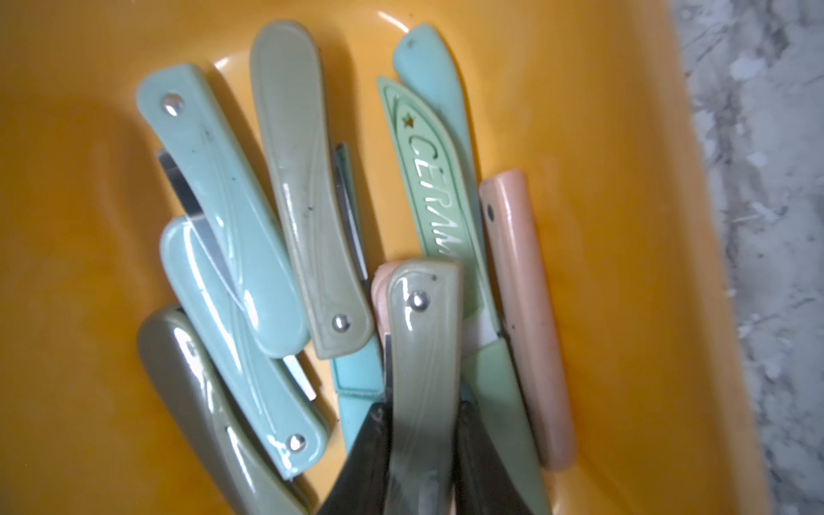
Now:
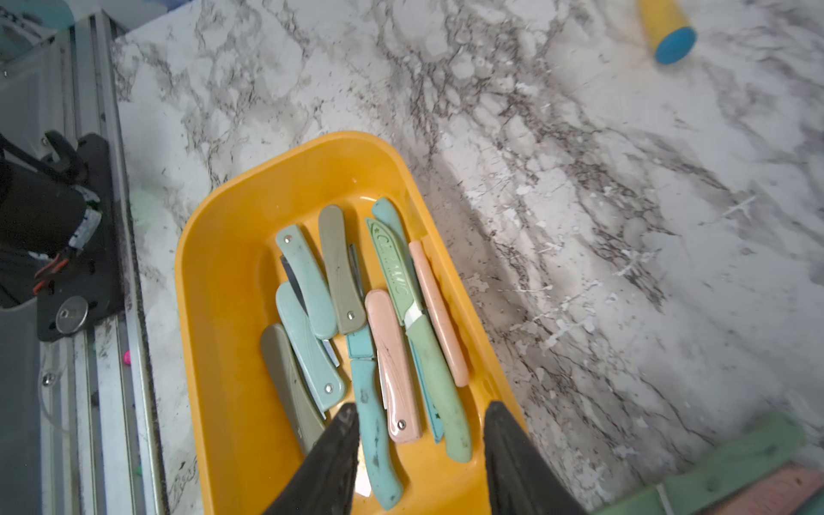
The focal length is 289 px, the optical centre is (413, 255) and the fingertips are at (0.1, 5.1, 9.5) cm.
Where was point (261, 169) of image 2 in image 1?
out of view
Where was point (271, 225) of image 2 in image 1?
[124, 56]
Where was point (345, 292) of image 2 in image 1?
[328, 271]
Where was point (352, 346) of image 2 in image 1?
[342, 374]
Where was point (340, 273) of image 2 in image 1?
[315, 222]
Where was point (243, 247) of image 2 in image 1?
[60, 119]
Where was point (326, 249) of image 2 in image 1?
[278, 153]
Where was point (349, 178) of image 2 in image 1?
out of view
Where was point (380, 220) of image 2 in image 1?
[419, 95]
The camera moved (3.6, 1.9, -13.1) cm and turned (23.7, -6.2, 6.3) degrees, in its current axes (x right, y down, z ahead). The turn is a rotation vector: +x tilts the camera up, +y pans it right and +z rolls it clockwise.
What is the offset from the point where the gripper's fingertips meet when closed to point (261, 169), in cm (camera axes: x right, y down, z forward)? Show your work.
Match in image 1: out of view, so can't triangulate
Depth by eye: about 20.3 cm
Right of the camera: about -10.7 cm
Down from the camera: about -5.7 cm
From the fingertips = (right, down, depth) - fingertips = (-10.7, -5.7, 20.3) - (0.1, 5.1, 9.5) = (-10.8, -10.8, 10.8) cm
Would the fingertips close on that exact spot? no
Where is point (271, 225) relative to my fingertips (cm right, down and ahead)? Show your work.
Match in image 1: (124, 56)
Lens distortion: small
Corrected for the turn = (124, 56) rotated by (-23.7, 6.2, -6.3) degrees = (204, 231)
Disparity in x = 204 - 271 = -67 px
Pixels from centre = 204 - 413 = -209 px
Depth = (focal length * move right - pixels from centre * move ahead) / disparity = (289 * 3.6 - (-209) * (-13.1)) / (-67) = (1040.4 - 2737.9) / (-67) = -1697.5 / (-67) = 25.3 cm
Right of the camera = (x - centre x) * depth / focal length = (271 - 413) * 25.3 / 289 = -12.4 cm
Down from the camera = (y - centre y) * depth / focal length = (225 - 255) * 25.3 / 289 = -2.6 cm
From the fingertips = (right, down, depth) - fingertips = (-12.4, -2.6, 25.3) - (0.1, 5.1, 9.5) = (-12.5, -7.7, 15.8) cm
Would the fingertips close on that exact spot? no
